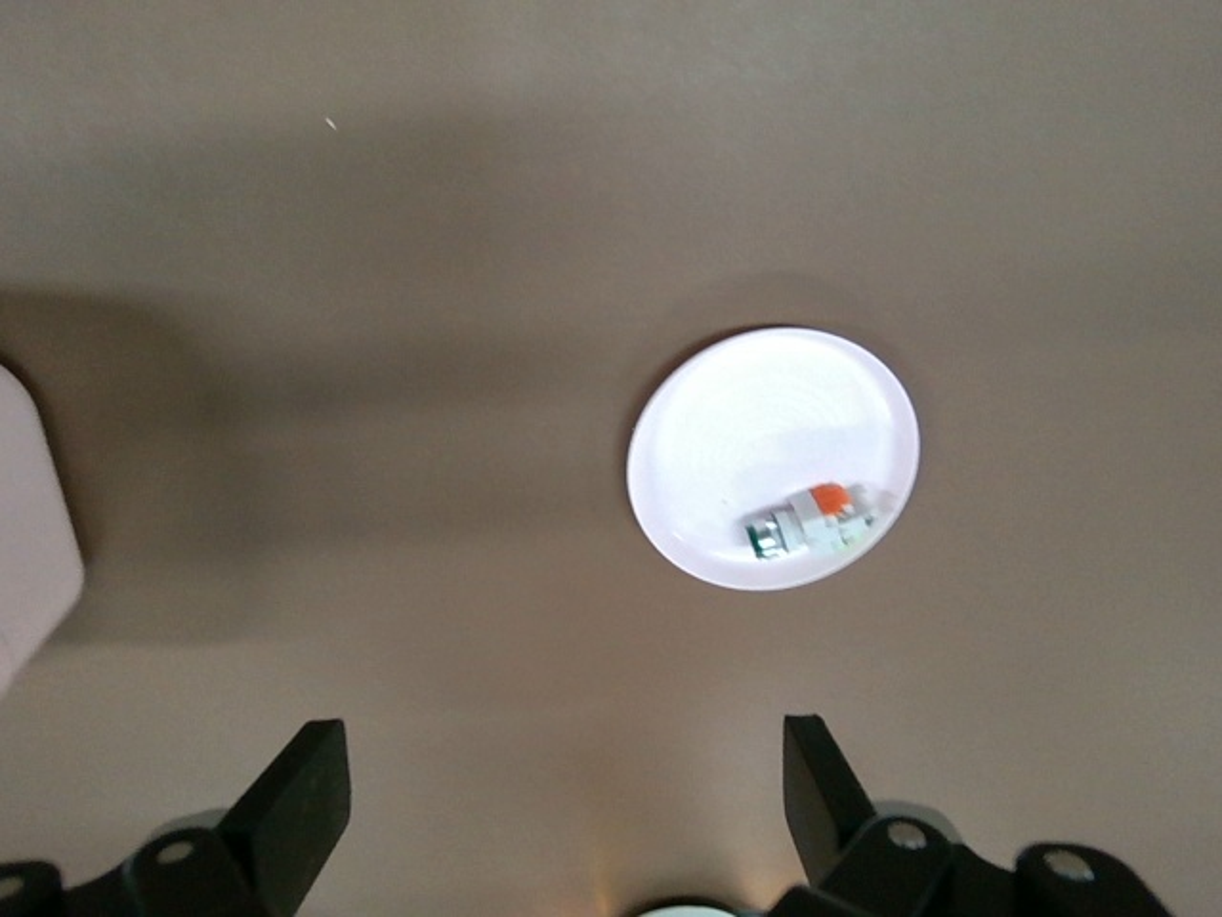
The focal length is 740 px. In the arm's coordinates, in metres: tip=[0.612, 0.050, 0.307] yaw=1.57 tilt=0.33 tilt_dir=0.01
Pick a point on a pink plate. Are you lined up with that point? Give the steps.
Pink plate: at (743, 430)
Spot straight below the gripper: (588, 337)
Error right in the image ≈ 0.097 m
Error up in the image ≈ -0.062 m
Image right, in the arm's axes = (cos(yaw), sin(yaw)) = (cos(1.57), sin(1.57)) = (0.001, 1.000)
Image up, in the arm's axes = (-sin(yaw), cos(yaw)) = (-1.000, 0.001)
Move = error right × image right + error up × image up = 0.097 × (0.001, 1.000) + (-0.062) × (-1.000, 0.001) = (0.062, 0.097) m
New position = tip + move = (0.612, 0.050) + (0.062, 0.097) = (0.674, 0.147) m
Length of the move = √(0.062² + 0.097²) = 0.115 m
Lined up (within 0.02 m)? 0.115 ≥ 0.02, so no
